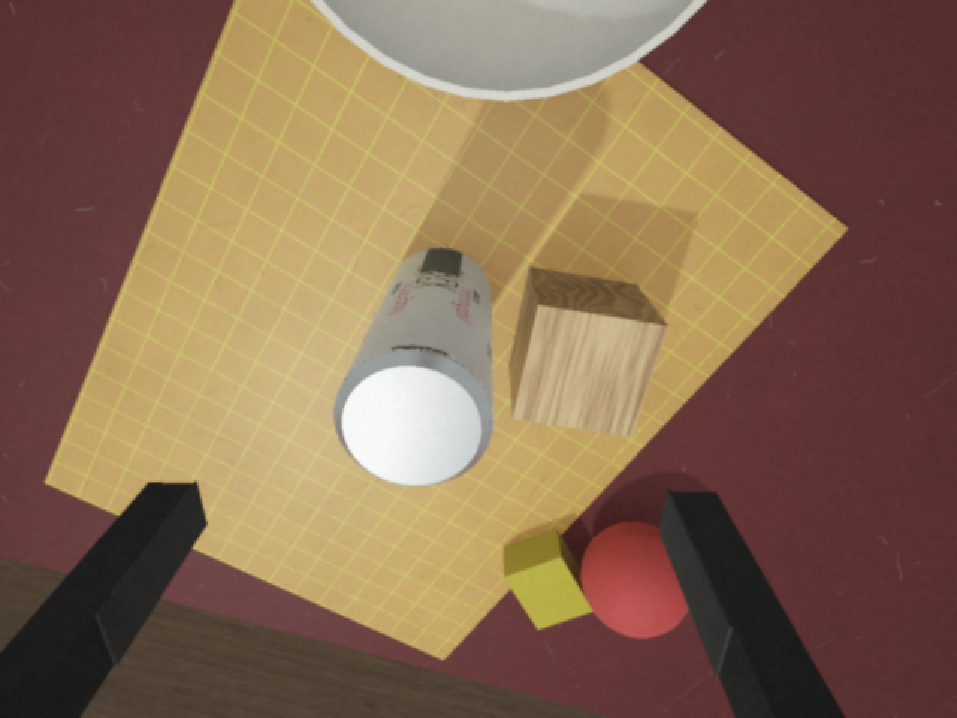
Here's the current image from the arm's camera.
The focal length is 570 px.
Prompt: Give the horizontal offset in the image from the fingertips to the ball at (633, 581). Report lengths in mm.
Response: Approximately 95 millimeters right.

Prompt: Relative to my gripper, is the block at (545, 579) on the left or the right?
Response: Confirmed: right.

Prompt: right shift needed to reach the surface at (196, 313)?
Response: No.

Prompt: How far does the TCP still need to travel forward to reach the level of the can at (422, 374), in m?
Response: 0.061 meters along the approach axis.

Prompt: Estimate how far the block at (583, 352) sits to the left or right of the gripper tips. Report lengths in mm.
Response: Probably 55 millimeters right.

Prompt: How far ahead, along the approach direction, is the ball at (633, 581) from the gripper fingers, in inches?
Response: 5.6 inches or so.

